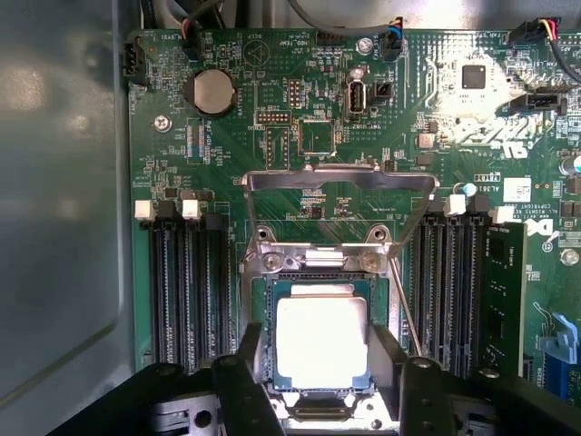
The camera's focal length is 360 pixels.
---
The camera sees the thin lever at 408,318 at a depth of six inches.
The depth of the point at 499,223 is six inches.
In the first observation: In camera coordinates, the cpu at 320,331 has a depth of seven inches.
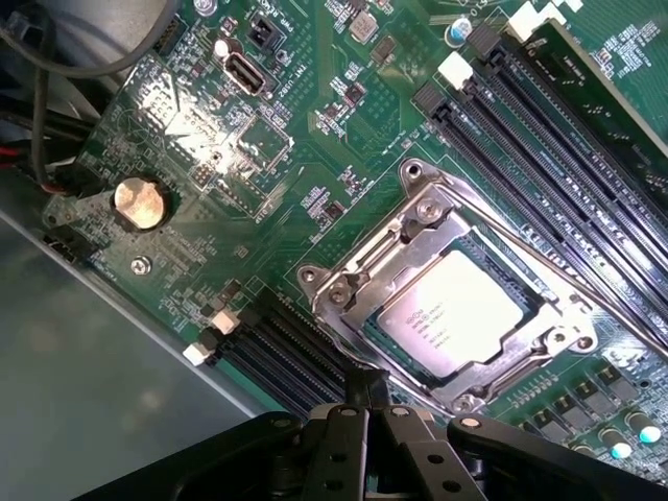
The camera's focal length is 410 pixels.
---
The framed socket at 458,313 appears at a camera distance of six inches.
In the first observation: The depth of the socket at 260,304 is seven inches.
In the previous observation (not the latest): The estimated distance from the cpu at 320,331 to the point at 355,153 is three inches.
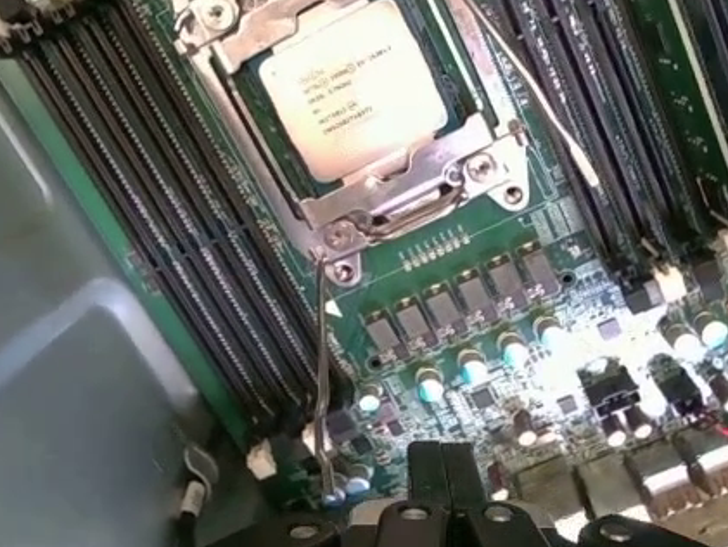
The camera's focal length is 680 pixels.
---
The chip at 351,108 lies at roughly seven inches from the camera.
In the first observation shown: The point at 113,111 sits six inches from the camera.
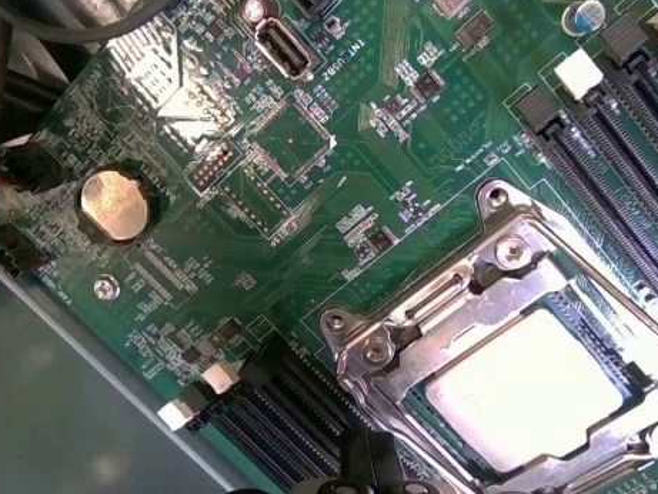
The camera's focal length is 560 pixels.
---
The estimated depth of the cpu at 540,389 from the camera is six inches.
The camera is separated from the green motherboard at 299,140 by six inches.
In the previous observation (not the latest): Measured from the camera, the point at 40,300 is seven inches away.
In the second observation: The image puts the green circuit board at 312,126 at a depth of six inches.
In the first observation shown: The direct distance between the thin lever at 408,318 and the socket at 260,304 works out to three inches.
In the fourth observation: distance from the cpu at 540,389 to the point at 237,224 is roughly four inches
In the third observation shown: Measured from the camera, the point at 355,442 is nine inches away.
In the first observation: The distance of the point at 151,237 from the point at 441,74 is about six inches.
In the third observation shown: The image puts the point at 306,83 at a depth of seven inches.
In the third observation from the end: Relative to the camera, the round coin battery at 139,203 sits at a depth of six inches.
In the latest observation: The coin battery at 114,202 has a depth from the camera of six inches.
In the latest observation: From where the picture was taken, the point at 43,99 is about six inches away.
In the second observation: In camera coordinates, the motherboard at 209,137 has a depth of six inches.
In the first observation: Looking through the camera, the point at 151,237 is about seven inches away.
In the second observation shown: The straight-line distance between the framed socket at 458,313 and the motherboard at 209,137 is four inches.
